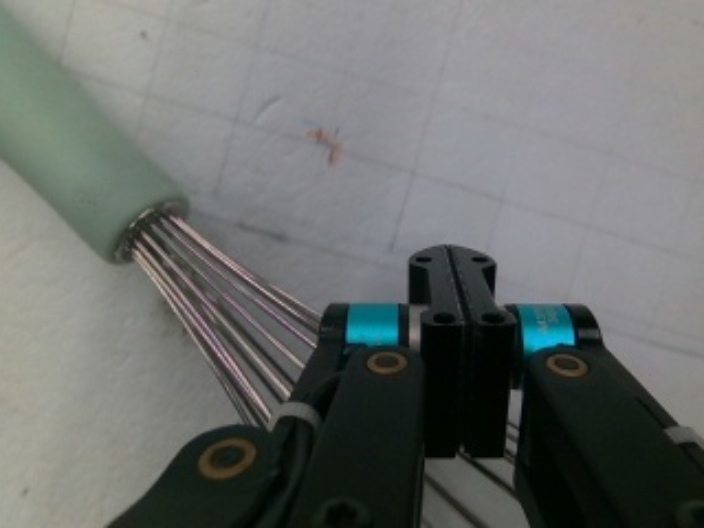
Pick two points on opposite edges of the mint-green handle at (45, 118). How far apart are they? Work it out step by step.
Real span ≈ 2.4 cm
Endpoints: (5, 159), (78, 86)
Span in the image = √((78 − 5)² + (159 − 86)²) = 103 px
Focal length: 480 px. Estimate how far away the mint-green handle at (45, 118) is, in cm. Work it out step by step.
Distance from the camera = focal length × real span / span in the image = 480 × 2.4 / 103 = 11.2 cm
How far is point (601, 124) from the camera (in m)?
0.124
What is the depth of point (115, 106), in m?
0.122
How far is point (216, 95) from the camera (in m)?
0.122
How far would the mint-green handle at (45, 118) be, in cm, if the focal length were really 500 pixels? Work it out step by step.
Distance from the camera = focal length × real span / span in the image = 500 × 2.4 / 103 = 11.7 cm
